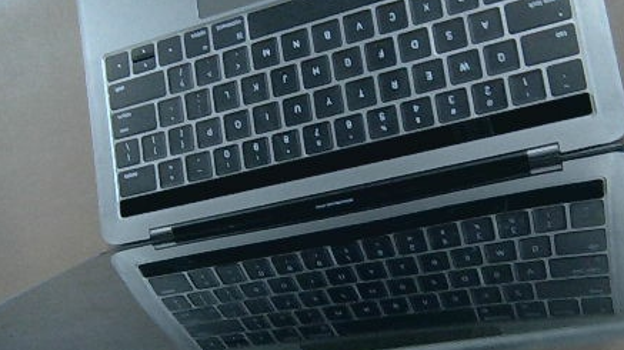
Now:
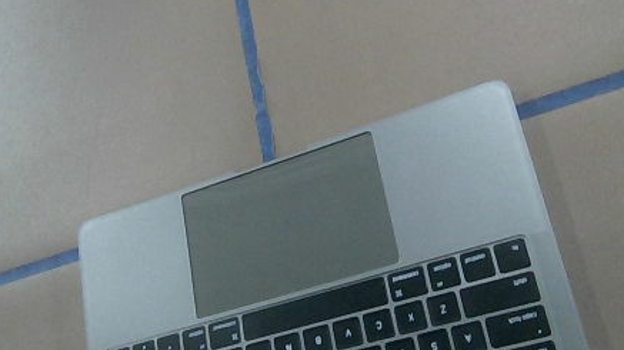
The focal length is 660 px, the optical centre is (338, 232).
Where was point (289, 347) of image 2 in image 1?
[296, 44]
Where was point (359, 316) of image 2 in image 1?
[371, 8]
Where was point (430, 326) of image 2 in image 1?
[446, 15]
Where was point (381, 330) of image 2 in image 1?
[395, 22]
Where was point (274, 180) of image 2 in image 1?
out of view
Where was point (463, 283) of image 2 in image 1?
out of view
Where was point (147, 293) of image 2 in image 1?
out of view
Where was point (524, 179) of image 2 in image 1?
out of view
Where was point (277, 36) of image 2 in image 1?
out of view
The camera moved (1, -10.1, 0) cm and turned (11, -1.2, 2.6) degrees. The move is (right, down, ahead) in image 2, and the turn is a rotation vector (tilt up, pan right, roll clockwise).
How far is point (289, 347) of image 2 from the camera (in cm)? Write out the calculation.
In image 1: (296, 44)
Lens distortion: small
Without the rotation = (296, 44) rotated by (-11, 1.2, -2.6) degrees = (306, 177)
Parallax in y = 177 - 347 = -170 px
Pixels from centre = 177 - 232 = -55 px
Depth = (focal length * move down - pixels from centre * move ahead) / parallax = (660 * (-10.1) - (-55) * 0) / (-170) = (-6666 - 0) / (-170) = -6666 / (-170) = 39.2 cm
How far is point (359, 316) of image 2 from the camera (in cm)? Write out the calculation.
In image 1: (371, 8)
Lens distortion: small
Without the rotation = (371, 8) rotated by (-11, 1.2, -2.6) degrees = (376, 141)
Parallax in y = 141 - 316 = -175 px
Pixels from centre = 141 - 232 = -91 px
Depth = (focal length * move down - pixels from centre * move ahead) / parallax = (660 * (-10.1) - (-91) * 0) / (-175) = (-6666 - 0) / (-175) = -6666 / (-175) = 38.1 cm
